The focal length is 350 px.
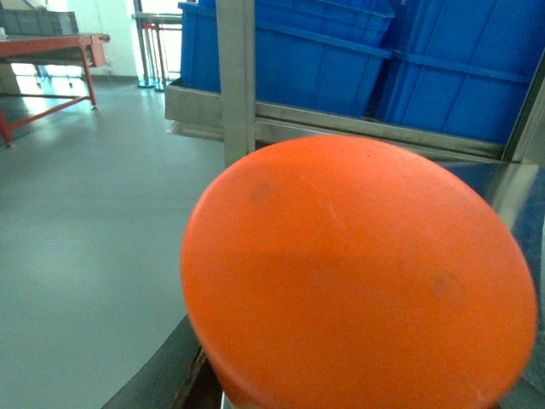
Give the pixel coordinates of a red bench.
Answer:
(52, 50)

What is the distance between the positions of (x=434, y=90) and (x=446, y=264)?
2.613 ft

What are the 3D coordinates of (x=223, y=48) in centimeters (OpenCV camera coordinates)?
(-9.8, -29.0, 60.7)

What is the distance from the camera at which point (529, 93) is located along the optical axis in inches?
27.30

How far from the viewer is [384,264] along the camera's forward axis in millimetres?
64

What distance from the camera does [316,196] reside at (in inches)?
2.86

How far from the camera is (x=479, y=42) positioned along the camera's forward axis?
0.695 metres

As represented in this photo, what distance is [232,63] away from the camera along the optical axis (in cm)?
62.1

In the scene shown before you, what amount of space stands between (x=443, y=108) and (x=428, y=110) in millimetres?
32

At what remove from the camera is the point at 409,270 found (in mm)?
63

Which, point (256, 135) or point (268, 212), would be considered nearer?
point (268, 212)

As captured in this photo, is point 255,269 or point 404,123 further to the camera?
point 404,123

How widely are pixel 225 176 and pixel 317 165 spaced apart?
0.83 inches

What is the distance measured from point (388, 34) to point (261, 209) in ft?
2.803

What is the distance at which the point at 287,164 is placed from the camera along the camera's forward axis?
7.9cm

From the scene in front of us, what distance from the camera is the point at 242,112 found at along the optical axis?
672 mm

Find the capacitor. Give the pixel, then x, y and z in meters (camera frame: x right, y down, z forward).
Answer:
(358, 273), at (0.015, 0.011, 0.064)

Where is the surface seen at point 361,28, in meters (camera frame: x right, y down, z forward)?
(0.176, -0.393, 0.731)

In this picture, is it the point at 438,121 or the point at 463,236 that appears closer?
the point at 463,236
